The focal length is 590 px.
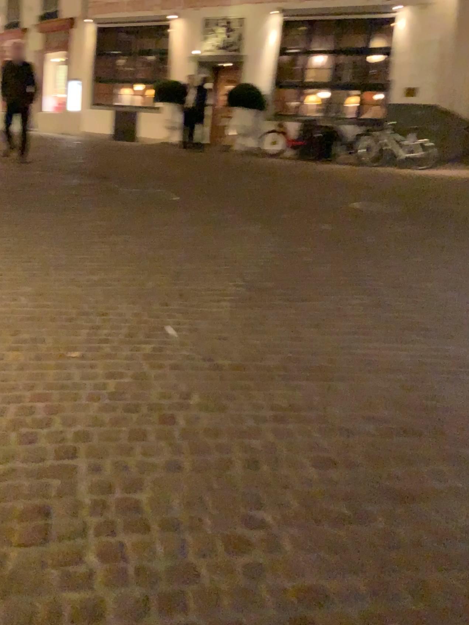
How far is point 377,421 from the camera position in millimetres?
2717

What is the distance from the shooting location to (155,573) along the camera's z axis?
171 centimetres

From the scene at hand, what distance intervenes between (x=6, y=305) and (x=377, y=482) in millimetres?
2518

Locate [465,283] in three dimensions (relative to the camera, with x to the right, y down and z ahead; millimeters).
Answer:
(1959, -248, 4999)

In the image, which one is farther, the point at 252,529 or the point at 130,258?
the point at 130,258

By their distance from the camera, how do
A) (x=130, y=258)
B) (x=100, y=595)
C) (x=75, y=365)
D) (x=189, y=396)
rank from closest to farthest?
1. (x=100, y=595)
2. (x=189, y=396)
3. (x=75, y=365)
4. (x=130, y=258)

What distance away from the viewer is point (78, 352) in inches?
122

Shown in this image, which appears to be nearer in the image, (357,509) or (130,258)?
(357,509)

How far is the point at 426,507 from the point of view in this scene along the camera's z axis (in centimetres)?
214

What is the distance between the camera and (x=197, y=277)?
177 inches

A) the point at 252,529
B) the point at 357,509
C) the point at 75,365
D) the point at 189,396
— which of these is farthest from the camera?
the point at 75,365

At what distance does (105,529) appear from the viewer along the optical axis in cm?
187

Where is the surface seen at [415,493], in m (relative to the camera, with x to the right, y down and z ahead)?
(0.68, 0.68, 2.22)

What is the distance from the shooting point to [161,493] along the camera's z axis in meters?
2.07

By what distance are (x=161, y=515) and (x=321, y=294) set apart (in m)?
2.76

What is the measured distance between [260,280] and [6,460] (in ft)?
9.05

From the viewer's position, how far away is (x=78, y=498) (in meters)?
2.00

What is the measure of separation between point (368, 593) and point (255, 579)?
335 millimetres

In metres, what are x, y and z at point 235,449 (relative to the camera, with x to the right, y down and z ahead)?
(0.01, 0.56, 2.39)

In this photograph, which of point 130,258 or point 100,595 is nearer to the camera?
point 100,595

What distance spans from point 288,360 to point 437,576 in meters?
1.58

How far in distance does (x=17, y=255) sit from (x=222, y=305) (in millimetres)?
1785

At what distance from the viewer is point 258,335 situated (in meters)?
3.55
